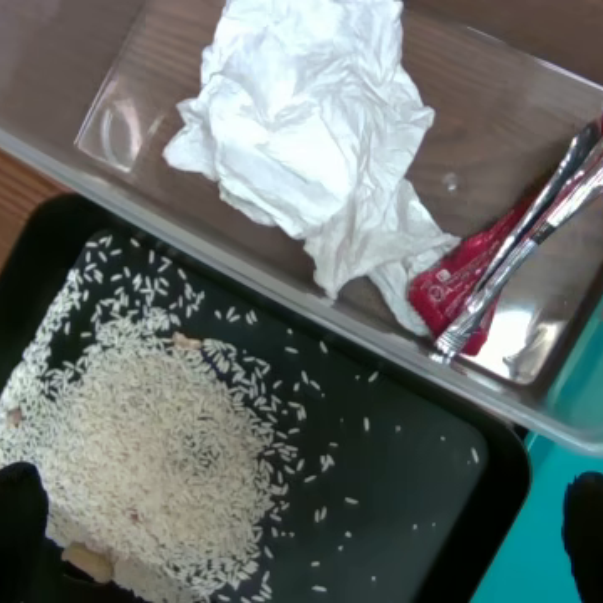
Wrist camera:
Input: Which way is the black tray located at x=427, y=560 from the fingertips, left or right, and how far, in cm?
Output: 6.1 cm to the right
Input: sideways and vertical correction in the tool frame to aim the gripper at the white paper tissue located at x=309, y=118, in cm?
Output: 0.1 cm to the right / 3.6 cm up
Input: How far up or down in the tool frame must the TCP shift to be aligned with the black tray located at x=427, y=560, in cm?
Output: 16.6 cm down
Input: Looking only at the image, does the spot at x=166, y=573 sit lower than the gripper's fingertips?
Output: yes
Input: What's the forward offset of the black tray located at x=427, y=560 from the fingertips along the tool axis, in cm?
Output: 11.9 cm
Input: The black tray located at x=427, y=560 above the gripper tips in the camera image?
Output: no
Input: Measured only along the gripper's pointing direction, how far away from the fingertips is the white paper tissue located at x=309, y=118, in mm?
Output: 209 mm
